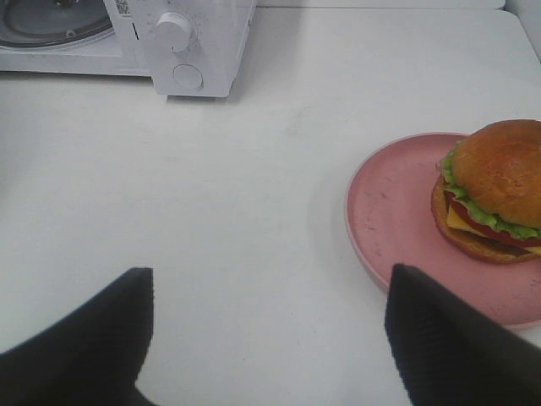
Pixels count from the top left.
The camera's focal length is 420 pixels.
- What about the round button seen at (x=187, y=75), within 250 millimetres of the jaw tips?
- Nope
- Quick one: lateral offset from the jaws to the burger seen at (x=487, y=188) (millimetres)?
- 174 millimetres to the right
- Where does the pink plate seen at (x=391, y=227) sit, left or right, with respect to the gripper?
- Right
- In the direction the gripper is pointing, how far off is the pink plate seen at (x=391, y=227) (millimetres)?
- 260 millimetres
